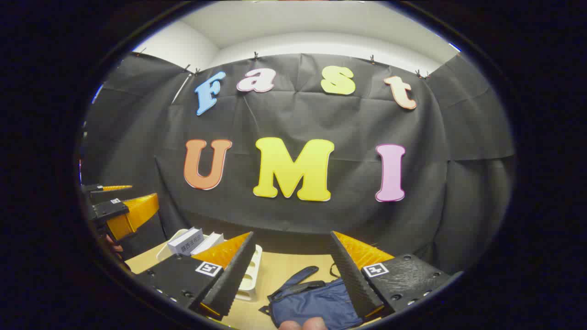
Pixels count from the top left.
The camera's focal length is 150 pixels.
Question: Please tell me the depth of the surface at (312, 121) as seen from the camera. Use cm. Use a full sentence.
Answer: Along the camera's viewing axis, the surface at (312, 121) is 65.3 centimetres out.

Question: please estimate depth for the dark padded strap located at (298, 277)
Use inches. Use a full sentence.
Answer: The camera sees the dark padded strap located at (298, 277) at a depth of 19.8 inches.

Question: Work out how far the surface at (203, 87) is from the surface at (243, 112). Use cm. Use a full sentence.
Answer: Measured in 3D, the distance from the surface at (203, 87) to the surface at (243, 112) is 41.1 centimetres.

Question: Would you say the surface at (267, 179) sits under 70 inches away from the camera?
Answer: yes

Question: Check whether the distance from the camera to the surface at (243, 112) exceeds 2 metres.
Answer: no

